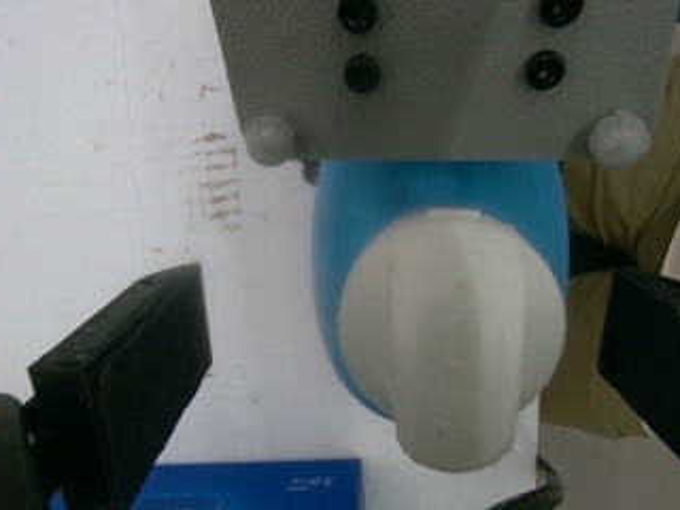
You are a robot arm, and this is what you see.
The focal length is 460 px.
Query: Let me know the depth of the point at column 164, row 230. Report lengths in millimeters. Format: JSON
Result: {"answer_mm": 351}
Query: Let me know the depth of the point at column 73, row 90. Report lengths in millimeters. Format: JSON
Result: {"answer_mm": 341}
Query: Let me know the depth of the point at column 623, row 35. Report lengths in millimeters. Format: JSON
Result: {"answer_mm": 60}
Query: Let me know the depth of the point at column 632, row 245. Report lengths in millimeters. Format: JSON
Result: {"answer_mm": 461}
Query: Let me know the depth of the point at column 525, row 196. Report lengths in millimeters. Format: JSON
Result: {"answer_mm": 102}
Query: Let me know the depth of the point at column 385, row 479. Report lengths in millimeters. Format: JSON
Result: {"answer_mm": 366}
